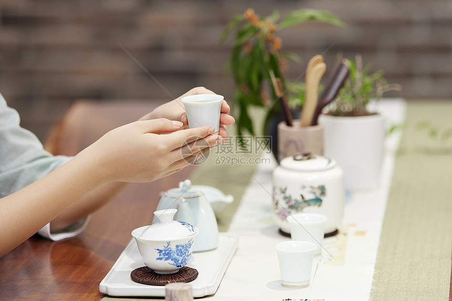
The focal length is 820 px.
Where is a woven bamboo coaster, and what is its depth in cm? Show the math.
Position in the image: (161, 278)
Opposite edges: (130, 277), (197, 275)
Span in pixels = √((197 − 130)² + (277 − 275)²) = 67 px
True span ≈ 9.3 cm
Depth = focal length × true span / span in pixels = 820 × 9.3 / 67 = 113.8 cm
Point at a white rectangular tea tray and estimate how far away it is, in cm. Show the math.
Position in the image: (197, 261)
Opposite edges: (99, 285), (230, 261)
Span in pixels = √((230 − 99)² + (285 − 261)²) = 133 px
True span ≈ 19.2 cm
Depth = focal length × true span / span in pixels = 820 × 19.2 / 133 = 118.4 cm
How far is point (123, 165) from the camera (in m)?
1.14
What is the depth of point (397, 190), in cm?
156.4
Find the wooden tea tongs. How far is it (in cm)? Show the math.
Position in the image: (312, 88)
Opposite edges: (305, 126), (318, 54)
Span in pixels = √((318 − 305)² + (126 − 54)²) = 73 px
True span ≈ 13.3 cm
Depth = focal length × true span / span in pixels = 820 × 13.3 / 73 = 149.4 cm
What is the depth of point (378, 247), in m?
1.28
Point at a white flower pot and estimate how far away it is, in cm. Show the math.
Position in the image: (355, 147)
Opposite edges: (342, 116), (370, 187)
Span in pixels = √((370 − 342)² + (187 − 116)²) = 76 px
True span ≈ 14.8 cm
Depth = focal length × true span / span in pixels = 820 × 14.8 / 76 = 159.7 cm
